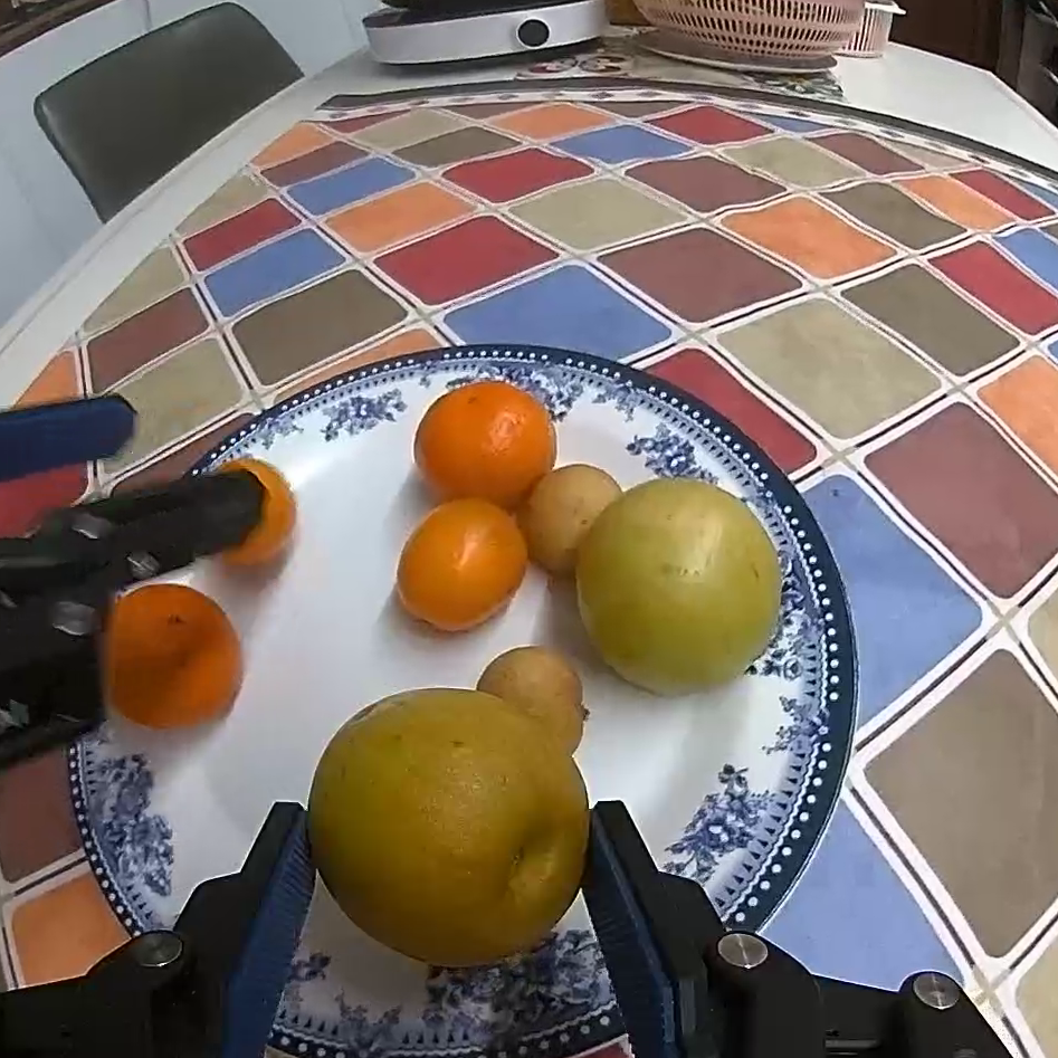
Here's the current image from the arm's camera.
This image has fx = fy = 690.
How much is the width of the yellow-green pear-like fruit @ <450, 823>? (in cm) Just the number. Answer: 4.7
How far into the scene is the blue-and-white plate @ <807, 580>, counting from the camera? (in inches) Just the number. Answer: 6.2
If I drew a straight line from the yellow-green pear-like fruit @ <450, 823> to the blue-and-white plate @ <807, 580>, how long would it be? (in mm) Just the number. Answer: 115
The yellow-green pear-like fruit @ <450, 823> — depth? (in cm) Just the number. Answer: 10.1
